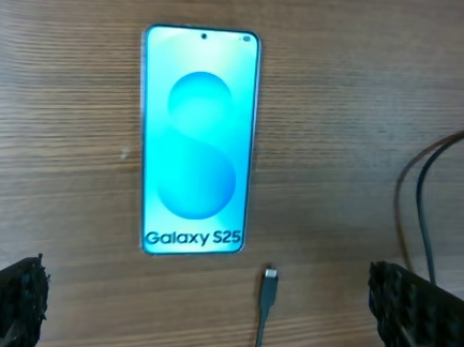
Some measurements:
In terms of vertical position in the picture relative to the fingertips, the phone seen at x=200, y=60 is further up.
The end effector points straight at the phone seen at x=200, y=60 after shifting 0.008 m to the left and 0.032 m up.
